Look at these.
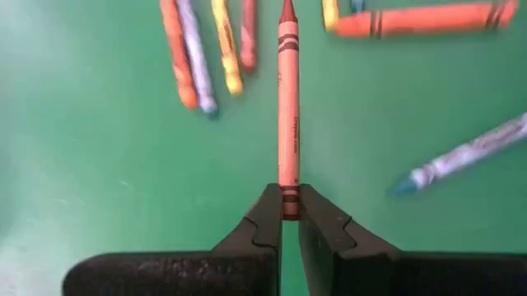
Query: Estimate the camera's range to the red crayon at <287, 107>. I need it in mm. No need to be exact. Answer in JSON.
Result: {"answer_mm": 104}
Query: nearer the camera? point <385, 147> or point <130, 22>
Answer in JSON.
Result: {"answer": "point <385, 147>"}
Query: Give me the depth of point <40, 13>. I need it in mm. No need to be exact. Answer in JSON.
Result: {"answer_mm": 186}
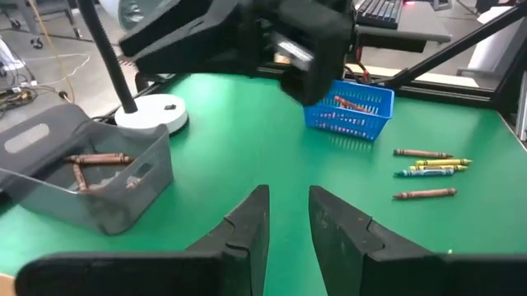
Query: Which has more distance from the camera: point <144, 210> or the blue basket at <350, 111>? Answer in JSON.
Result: {"answer": "blue basket at <350, 111>"}
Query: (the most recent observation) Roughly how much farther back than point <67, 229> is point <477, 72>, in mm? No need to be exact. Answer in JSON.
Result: {"answer_mm": 2481}
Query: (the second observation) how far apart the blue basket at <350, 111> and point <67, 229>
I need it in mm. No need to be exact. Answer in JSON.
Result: {"answer_mm": 429}
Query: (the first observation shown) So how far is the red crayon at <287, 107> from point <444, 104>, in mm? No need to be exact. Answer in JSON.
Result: {"answer_mm": 96}
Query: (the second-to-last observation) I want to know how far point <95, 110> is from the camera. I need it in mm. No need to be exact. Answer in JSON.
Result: {"answer_mm": 168}
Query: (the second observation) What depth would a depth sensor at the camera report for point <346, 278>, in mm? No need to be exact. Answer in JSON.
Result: {"answer_mm": 69}
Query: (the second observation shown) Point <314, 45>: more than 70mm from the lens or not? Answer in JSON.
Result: {"answer": true}
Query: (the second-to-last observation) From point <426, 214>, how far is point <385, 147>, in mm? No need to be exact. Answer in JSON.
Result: {"answer_mm": 39}
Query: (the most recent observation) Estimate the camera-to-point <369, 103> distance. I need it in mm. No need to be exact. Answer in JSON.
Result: {"answer_mm": 522}
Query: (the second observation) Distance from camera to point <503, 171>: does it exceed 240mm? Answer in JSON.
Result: {"answer": true}
